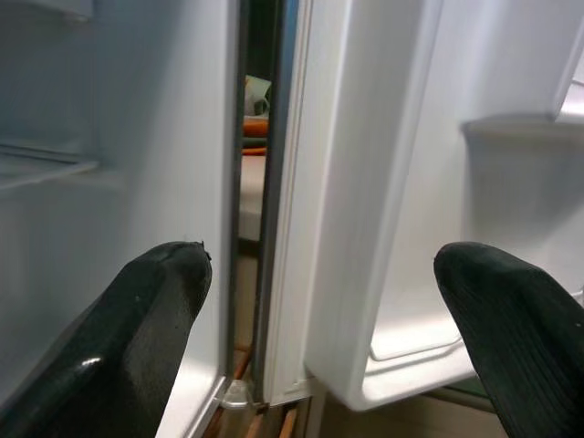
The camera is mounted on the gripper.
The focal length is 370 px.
Which is further into the scene, point (391,127) or point (366,398)?
[a] point (391,127)
[b] point (366,398)
b

Say the depth of point (404,349).
[a] 0.226 m
[b] 0.367 m
b

In terms of distance from the camera, by what margin does point (234,244) exceed point (365,255)?
[a] 0.207 m
[b] 0.048 m
[c] 0.100 m
[d] 0.023 m
b

Please give distance of point (276,111) from point (391,127).
[a] 0.057 m
[b] 0.036 m
[c] 0.139 m
[d] 0.089 m
d

Find the distance between point (221,145) and the camera.
[a] 0.294 m
[b] 1.400 m
[c] 0.641 m
[d] 0.134 m
a

